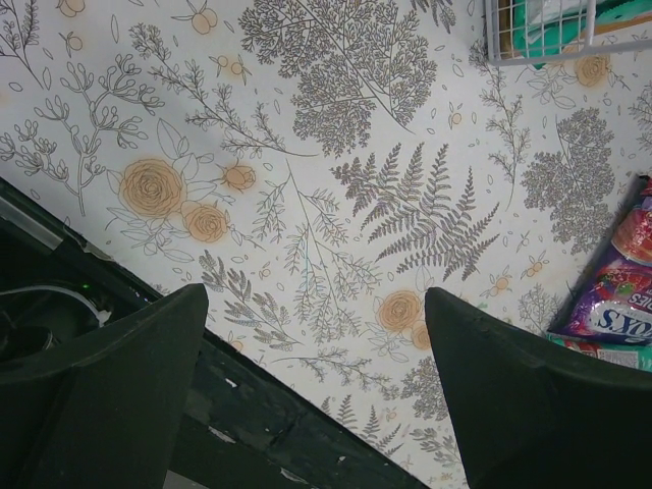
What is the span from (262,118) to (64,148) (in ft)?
0.395

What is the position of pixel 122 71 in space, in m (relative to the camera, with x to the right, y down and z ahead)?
(-0.114, -0.103, 0.231)

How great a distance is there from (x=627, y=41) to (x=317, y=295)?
11.92 inches

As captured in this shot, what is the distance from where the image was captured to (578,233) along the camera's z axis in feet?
1.162

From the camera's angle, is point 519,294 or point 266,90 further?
point 519,294

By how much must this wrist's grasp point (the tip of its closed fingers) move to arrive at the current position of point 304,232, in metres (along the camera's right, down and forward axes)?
(-0.009, -0.029, 0.144)

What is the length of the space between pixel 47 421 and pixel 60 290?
0.753 feet

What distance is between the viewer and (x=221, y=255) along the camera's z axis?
28.5 cm

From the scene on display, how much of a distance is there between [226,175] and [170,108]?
2.07 inches

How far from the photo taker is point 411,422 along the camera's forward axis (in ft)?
1.290

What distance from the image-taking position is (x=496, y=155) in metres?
0.307

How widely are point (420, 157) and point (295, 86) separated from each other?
0.104 meters

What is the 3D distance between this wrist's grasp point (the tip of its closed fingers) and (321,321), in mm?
181

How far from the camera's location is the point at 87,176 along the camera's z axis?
246 millimetres

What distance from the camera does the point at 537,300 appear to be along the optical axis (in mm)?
373

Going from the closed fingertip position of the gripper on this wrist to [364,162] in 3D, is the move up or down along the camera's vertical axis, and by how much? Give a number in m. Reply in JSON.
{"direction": "up", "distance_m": 0.079}

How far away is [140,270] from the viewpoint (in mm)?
275

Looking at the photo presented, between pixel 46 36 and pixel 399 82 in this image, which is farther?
pixel 399 82

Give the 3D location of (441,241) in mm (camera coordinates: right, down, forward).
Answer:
(100, -5, 324)

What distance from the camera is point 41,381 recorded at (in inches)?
2.44

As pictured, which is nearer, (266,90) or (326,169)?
(266,90)

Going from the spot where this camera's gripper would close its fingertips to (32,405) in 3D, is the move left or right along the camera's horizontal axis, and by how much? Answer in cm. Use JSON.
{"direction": "left", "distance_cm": 4.2}

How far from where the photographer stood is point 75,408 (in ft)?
0.231

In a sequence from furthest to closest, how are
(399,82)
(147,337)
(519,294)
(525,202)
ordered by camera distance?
(519,294)
(525,202)
(399,82)
(147,337)

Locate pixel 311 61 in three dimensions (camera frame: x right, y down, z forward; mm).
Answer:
(-4, -118, 252)

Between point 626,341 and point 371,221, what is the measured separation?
12.27 inches

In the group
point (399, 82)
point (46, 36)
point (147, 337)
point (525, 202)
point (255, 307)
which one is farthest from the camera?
point (525, 202)
